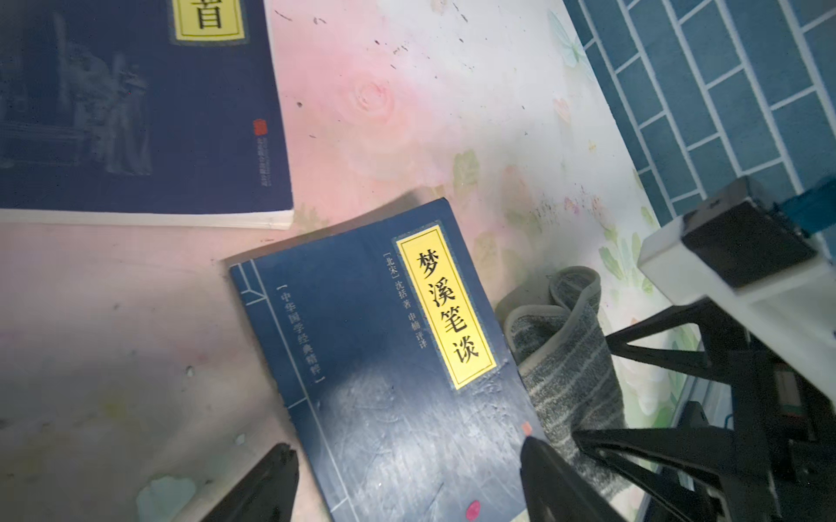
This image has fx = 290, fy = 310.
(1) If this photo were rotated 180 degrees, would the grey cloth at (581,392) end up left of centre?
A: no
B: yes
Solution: B: yes
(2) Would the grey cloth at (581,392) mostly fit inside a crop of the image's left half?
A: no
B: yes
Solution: A: no
